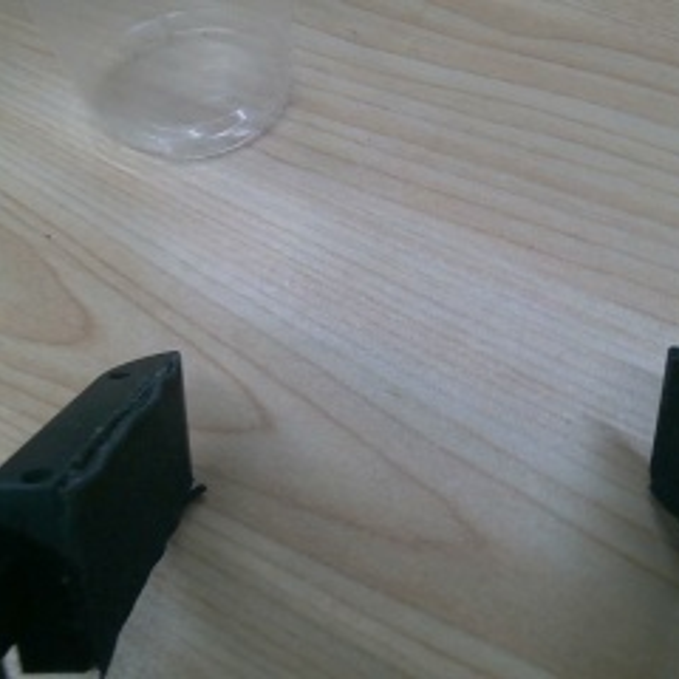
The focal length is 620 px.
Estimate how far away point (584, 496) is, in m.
0.102
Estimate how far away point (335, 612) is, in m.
0.093
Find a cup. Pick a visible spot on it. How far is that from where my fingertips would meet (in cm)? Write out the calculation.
Where the fingertips would meet: at (415, 375), depth ≈ 11.2 cm
Cup: at (173, 63), depth ≈ 14.3 cm
Forward = object depth − fingertip depth = 14.3 − 11.2 = 3.1 cm
Right of the fingertips ≈ -5.4 cm
Down from the fingertips ≈ -7.1 cm
Total distance = √(forward² + right² + down²) = √(3.1² + (-5.4)² + (-7.1)²) = 9.4 cm
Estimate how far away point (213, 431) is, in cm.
10.7
